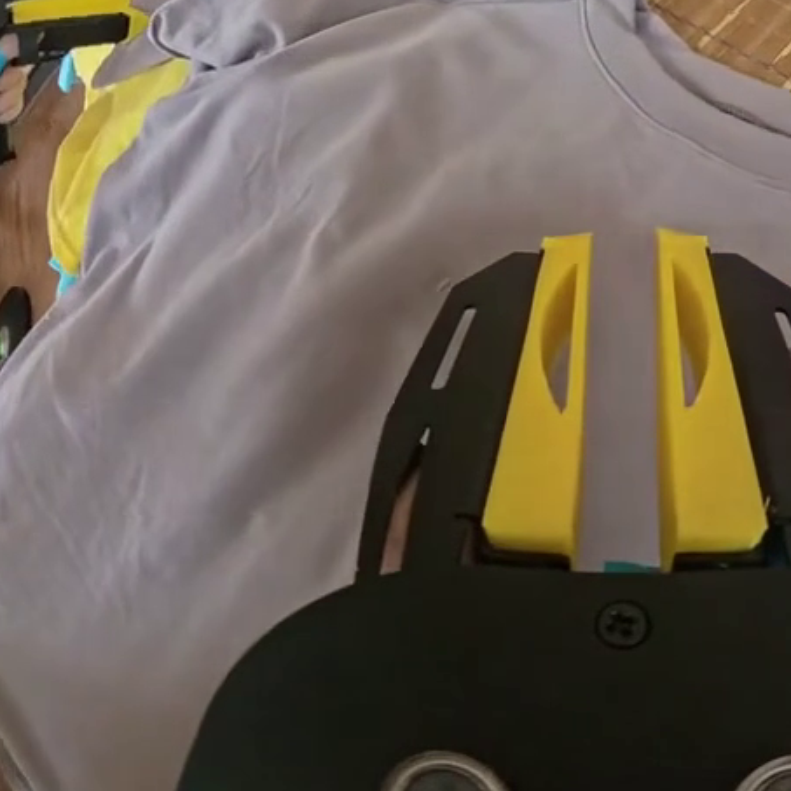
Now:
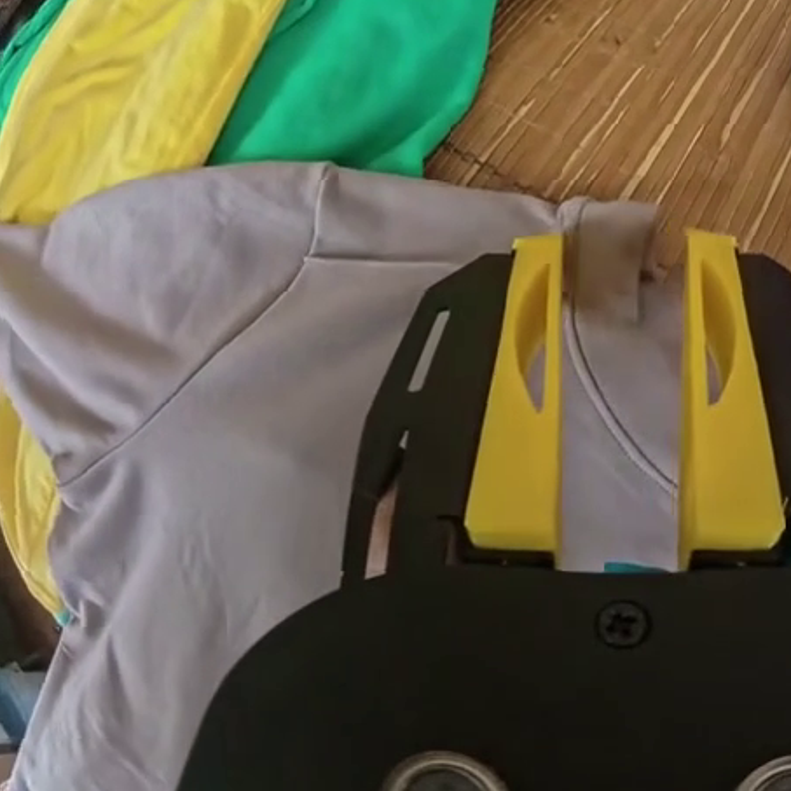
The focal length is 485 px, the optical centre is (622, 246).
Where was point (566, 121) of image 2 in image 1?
out of view
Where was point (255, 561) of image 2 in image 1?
[325, 149]
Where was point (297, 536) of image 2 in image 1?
[371, 127]
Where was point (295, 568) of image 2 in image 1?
[360, 148]
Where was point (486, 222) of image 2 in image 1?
out of view
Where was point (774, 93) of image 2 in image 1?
out of view
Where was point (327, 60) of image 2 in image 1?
out of view
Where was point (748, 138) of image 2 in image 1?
out of view
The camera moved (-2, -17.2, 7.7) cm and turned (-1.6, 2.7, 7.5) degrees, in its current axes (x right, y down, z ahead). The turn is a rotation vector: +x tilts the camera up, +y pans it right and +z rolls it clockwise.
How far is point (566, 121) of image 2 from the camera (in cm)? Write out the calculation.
Match in image 1: out of view, so can't triangulate
Estimated depth ≈ 25.1 cm
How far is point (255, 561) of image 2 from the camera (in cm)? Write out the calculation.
Match in image 1: (325, 149)
Lens distortion: too large to triangulate
Estimated depth ≈ 14.6 cm
